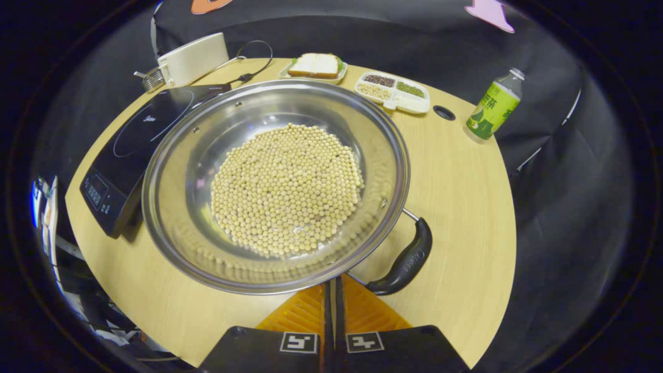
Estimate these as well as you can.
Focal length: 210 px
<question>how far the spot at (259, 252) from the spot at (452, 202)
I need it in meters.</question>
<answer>about 0.256 meters</answer>
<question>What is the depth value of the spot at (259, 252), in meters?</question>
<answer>about 0.174 meters</answer>
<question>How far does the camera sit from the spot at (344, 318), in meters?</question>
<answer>about 0.082 meters</answer>
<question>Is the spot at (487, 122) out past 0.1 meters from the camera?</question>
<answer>yes</answer>
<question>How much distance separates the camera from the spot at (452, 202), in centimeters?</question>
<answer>about 24.8 centimeters</answer>
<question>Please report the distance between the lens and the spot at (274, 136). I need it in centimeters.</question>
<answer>about 24.0 centimeters</answer>
